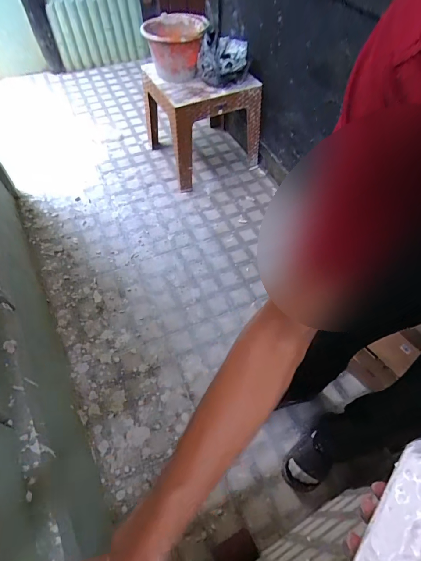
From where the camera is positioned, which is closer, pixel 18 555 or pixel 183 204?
pixel 18 555

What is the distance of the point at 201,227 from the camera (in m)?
1.581

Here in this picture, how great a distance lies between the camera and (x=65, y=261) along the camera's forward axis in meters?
1.442

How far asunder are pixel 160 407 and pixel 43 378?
404 mm

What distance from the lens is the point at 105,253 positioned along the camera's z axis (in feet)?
4.878

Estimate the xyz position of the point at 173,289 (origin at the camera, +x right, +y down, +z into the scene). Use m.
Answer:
(-0.157, 0.038, 1.401)

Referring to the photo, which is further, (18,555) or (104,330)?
(104,330)

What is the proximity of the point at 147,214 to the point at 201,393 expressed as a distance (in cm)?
89.4

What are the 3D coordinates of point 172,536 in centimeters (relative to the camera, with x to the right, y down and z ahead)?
(-3.2, 21.2, 27.7)

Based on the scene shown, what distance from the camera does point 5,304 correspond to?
0.768 metres

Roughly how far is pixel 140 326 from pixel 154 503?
1.031 m

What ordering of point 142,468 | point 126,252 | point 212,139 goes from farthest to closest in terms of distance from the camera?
1. point 212,139
2. point 126,252
3. point 142,468

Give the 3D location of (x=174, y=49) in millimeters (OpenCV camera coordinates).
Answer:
(-135, -862, 1243)

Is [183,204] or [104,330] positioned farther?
[183,204]

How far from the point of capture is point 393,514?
0.275m

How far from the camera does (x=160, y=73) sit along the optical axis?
133.8 centimetres

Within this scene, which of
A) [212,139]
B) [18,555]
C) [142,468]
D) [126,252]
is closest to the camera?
[18,555]

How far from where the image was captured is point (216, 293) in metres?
1.390

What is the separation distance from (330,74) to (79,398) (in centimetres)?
142.4

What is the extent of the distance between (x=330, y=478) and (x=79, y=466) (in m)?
0.742

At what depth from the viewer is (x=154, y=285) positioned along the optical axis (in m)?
1.414

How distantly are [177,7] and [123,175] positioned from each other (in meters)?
0.777

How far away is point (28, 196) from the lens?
1559mm
